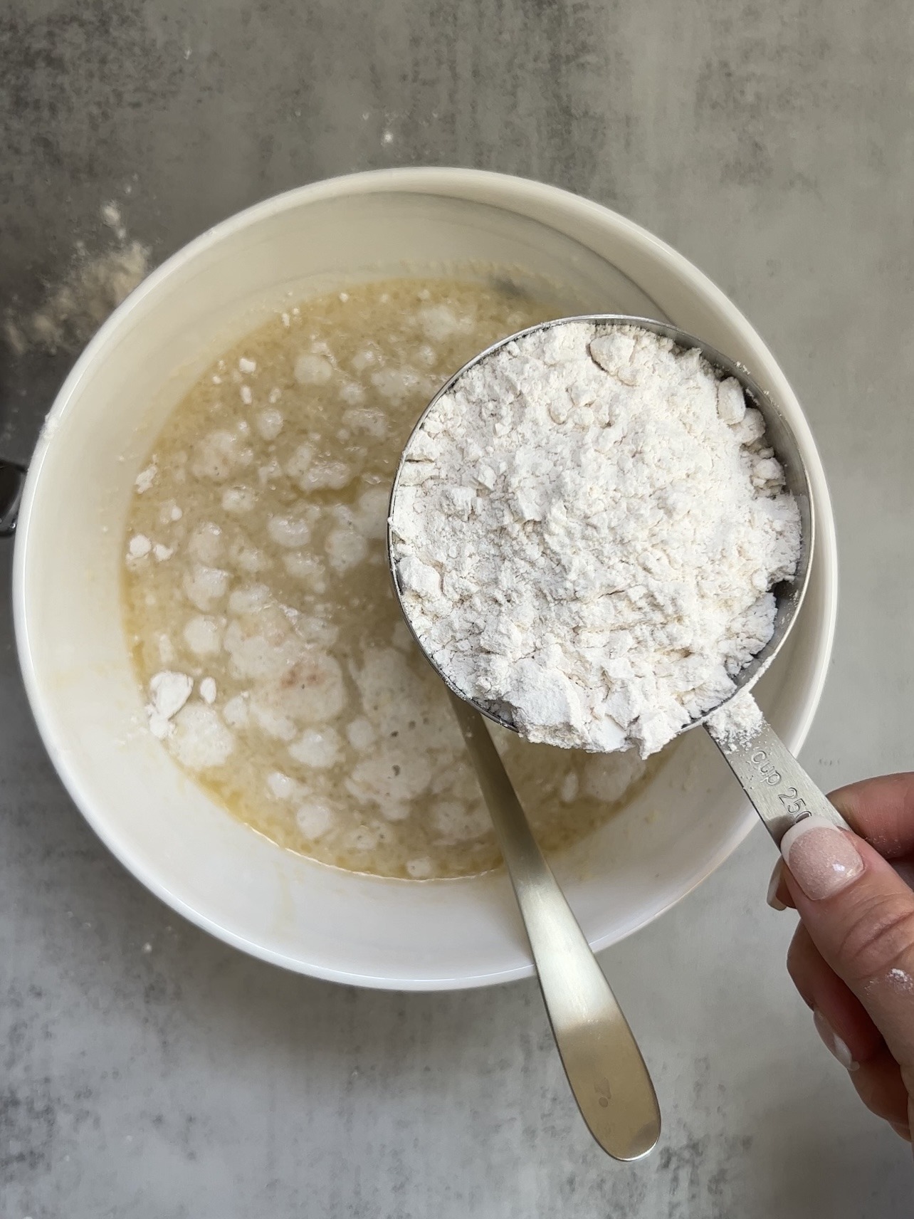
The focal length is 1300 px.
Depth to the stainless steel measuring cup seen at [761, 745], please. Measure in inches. The camera is 10.9 inches from the stainless steel measuring cup seen at [761, 745].
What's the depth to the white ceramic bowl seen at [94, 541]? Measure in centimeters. About 32.8 centimeters.
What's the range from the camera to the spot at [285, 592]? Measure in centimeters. Somewhere near 33.3 centimeters.
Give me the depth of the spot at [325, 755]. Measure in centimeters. Close to 33.5 centimeters.
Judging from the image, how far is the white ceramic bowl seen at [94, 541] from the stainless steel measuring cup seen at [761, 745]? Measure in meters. Roughly 0.171 meters in a straight line.
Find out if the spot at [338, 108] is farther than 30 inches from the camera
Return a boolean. False
